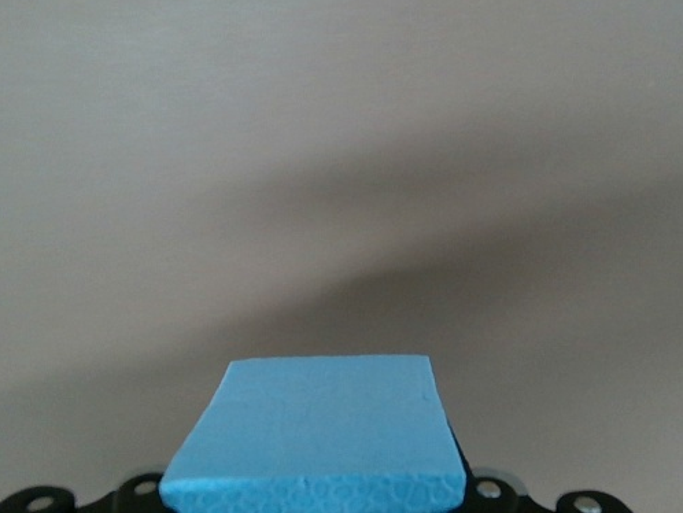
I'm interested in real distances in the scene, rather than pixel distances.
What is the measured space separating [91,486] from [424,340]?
0.219 meters

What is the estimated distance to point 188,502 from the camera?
4.33 inches

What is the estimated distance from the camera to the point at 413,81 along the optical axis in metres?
0.267

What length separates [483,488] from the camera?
0.372 ft

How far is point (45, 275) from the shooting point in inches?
11.28

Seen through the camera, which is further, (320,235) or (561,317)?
(561,317)

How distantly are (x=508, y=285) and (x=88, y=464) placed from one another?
10.60 inches

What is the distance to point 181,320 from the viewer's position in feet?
0.984

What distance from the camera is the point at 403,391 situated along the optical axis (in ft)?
0.479

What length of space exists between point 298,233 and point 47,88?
141 millimetres

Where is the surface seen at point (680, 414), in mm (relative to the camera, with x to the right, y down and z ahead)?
(224, 105, 343)

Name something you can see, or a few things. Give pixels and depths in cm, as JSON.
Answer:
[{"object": "blue block", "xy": [310, 449], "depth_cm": 12.1}]

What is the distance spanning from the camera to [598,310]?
316 millimetres

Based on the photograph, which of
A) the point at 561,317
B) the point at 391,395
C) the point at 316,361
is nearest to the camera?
the point at 391,395

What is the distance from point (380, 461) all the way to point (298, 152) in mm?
190

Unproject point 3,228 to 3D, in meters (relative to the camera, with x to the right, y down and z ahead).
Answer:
(-0.173, -0.015, 0.277)

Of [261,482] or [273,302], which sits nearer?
[261,482]

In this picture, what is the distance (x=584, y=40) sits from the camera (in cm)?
26.6
